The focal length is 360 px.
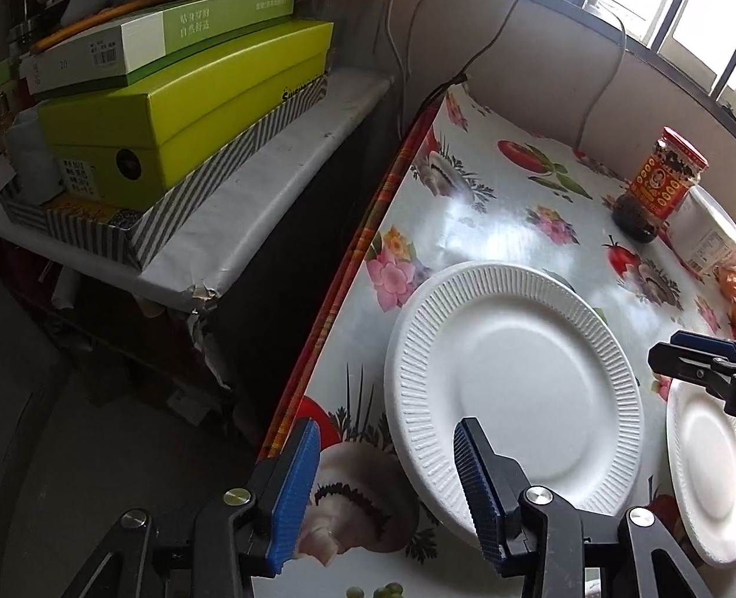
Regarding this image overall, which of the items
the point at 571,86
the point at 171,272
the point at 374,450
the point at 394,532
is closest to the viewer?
the point at 394,532

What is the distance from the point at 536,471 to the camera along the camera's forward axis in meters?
0.16

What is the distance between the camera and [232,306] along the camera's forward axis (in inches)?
10.89

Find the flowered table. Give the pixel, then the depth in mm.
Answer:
(503, 207), 299 mm

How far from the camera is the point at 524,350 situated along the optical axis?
202mm

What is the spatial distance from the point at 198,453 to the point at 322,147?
688 millimetres

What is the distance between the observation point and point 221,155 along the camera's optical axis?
0.24 m

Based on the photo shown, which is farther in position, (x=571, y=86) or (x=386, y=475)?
(x=571, y=86)

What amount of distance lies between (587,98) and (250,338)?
0.58 metres

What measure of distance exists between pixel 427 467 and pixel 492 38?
557 mm

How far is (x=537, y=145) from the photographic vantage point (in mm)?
420

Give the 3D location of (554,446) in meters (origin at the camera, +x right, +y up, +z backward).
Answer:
(0.105, -0.081, -0.170)

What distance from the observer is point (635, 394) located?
18.3cm

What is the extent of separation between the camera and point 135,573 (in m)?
0.04

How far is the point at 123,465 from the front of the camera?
2.054ft

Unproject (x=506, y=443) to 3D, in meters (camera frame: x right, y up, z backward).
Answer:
(0.073, -0.075, -0.168)

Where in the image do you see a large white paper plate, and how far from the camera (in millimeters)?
(515, 394), 186 millimeters

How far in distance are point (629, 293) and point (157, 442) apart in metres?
0.90

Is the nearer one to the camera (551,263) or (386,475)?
(386,475)
